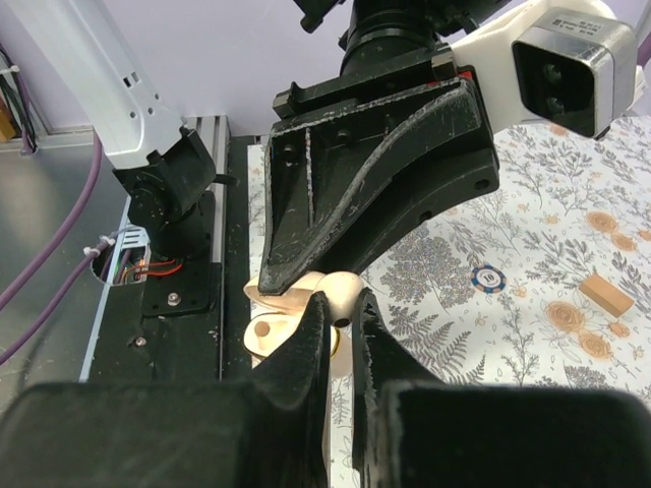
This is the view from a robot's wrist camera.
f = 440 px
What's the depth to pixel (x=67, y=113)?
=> 0.715 m.
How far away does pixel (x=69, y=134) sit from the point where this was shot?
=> 0.723 m.
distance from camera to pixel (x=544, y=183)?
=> 0.619 m.
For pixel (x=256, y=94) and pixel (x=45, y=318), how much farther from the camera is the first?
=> 0.266 m.
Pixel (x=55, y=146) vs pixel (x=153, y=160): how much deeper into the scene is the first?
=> 0.291 m.
